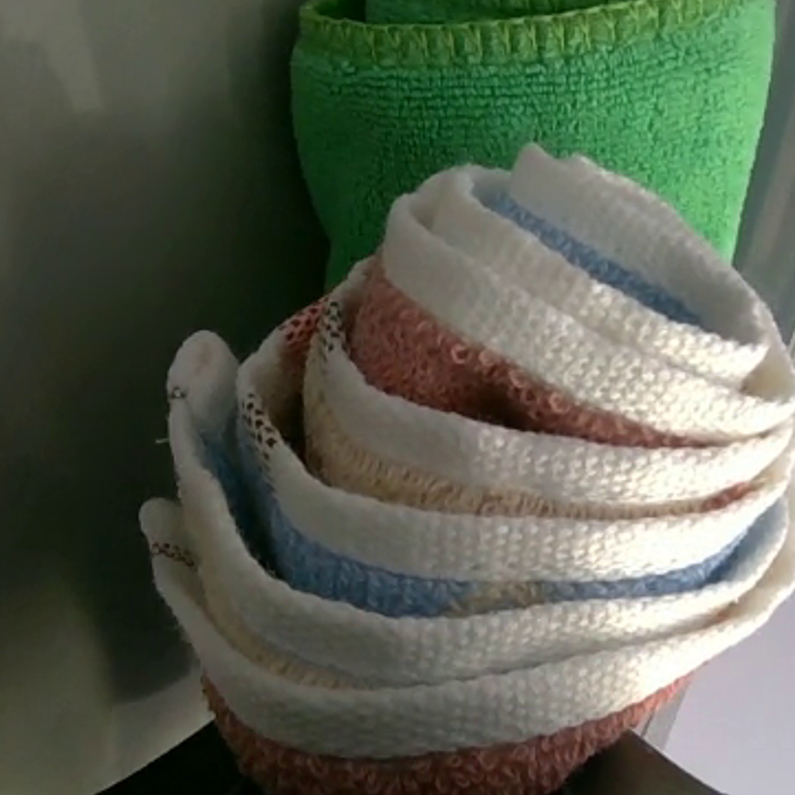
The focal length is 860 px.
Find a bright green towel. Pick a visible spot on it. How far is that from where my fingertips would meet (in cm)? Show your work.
Where the fingertips would meet: pixel (431, 631), depth ≈ 14.8 cm
Bright green towel: pixel (628, 62), depth ≈ 12.2 cm
Forward = object depth - fingertip depth = 12.2 - 14.8 = -2.6 cm
Right of the fingertips ≈ 3.0 cm
Down from the fingertips ≈ -8.5 cm
Total distance = √(forward² + right² + down²) = √((-2.6)² + 3.0² + (-8.5)²) = 9.4 cm
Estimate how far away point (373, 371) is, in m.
0.082
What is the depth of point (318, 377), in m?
0.085
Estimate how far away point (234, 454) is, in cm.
9.0
